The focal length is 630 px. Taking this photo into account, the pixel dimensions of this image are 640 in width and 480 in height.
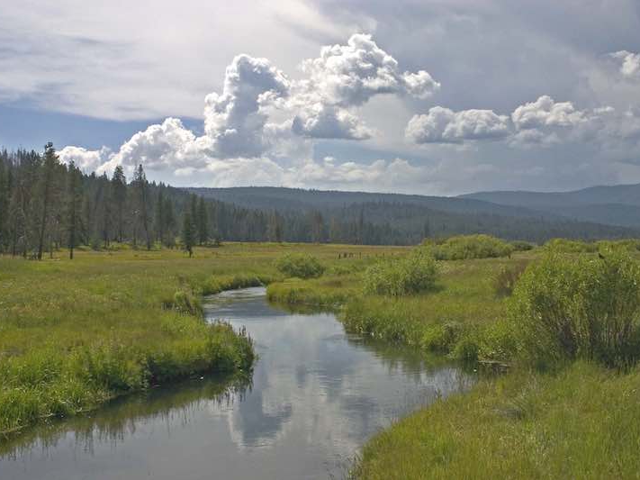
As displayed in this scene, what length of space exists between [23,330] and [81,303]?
284 inches

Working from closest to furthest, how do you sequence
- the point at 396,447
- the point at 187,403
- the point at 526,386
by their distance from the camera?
the point at 396,447
the point at 526,386
the point at 187,403

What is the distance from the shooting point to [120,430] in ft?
56.6

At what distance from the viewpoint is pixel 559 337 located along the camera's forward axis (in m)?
18.5

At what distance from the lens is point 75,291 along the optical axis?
3630cm

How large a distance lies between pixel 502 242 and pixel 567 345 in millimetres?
63183

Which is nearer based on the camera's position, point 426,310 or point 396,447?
point 396,447

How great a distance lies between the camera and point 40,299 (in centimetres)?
3119

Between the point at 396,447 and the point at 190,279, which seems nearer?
the point at 396,447

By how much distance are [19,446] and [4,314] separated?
12.0 m

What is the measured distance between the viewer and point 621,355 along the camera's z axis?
17.6 m

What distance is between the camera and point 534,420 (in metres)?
13.4

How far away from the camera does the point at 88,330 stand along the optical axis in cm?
2465

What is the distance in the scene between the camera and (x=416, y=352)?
27847mm

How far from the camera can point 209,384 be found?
72.7ft

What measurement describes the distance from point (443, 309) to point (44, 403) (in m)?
20.9

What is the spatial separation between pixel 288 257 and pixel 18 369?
57.7m

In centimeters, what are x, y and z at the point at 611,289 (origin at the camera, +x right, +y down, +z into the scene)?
(807, 137, 1743)

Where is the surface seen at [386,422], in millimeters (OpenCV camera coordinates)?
(1798, 4935, 17001)

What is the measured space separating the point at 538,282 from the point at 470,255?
184ft

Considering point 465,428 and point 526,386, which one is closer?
point 465,428

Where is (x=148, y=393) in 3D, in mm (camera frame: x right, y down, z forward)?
(-5607, 5021, 20527)

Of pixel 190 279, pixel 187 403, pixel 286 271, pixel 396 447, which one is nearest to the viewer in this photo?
pixel 396 447
